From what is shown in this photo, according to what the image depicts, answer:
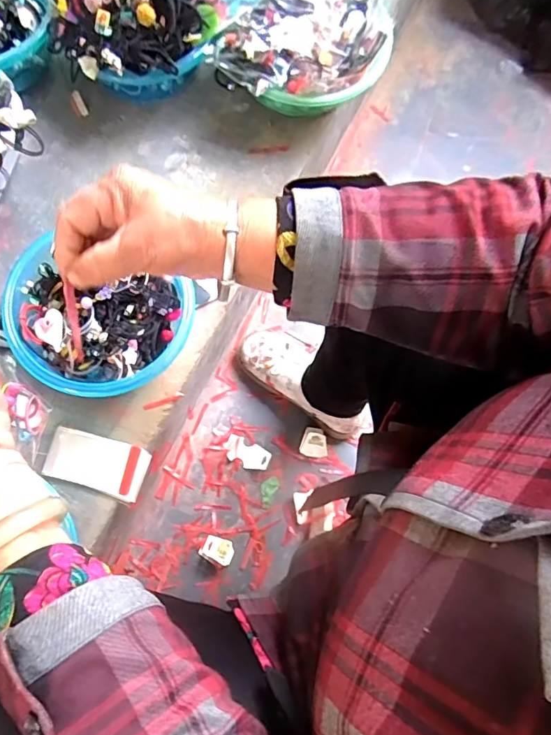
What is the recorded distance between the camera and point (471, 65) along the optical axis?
3.707 feet

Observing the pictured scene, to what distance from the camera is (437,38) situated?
116.0 cm

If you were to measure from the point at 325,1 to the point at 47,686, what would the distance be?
0.824m

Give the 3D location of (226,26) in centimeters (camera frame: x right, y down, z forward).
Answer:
(-7.4, -45.2, 71.4)

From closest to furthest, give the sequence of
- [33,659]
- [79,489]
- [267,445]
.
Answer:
[33,659] < [79,489] < [267,445]

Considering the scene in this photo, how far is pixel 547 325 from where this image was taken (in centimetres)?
31.4

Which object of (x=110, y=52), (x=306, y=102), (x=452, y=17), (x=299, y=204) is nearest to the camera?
(x=299, y=204)

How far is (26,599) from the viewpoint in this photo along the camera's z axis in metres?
0.240

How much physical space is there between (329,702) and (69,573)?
0.520 feet

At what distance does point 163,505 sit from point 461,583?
0.611 meters

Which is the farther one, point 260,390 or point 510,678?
point 260,390

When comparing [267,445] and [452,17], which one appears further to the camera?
[452,17]

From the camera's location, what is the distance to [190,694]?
25.1cm

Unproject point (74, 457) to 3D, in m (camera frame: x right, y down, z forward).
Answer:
(-0.254, 0.116, 0.570)

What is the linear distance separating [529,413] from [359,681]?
156mm

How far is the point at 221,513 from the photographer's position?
75.3 centimetres

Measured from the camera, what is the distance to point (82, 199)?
0.987 feet

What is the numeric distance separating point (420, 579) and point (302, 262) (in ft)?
0.636

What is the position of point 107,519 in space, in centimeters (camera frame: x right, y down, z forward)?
(-21.0, 19.1, 55.8)

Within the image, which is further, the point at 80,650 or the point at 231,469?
the point at 231,469

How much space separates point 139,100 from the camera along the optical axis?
0.759m

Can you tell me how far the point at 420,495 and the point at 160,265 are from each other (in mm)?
201

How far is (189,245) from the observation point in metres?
0.302
